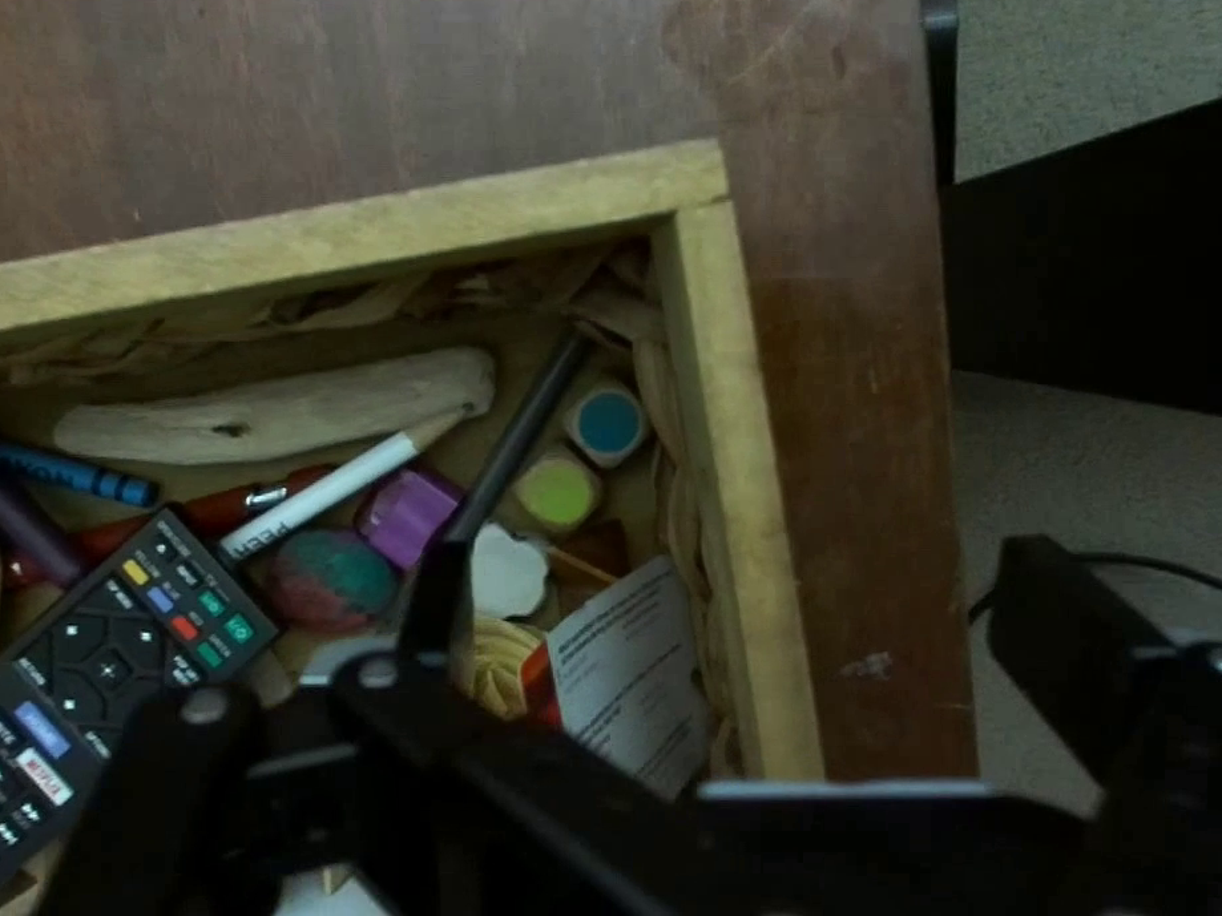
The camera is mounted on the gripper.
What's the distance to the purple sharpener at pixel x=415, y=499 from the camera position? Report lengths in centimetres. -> 27.3cm
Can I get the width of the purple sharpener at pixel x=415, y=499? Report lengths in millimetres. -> 20mm
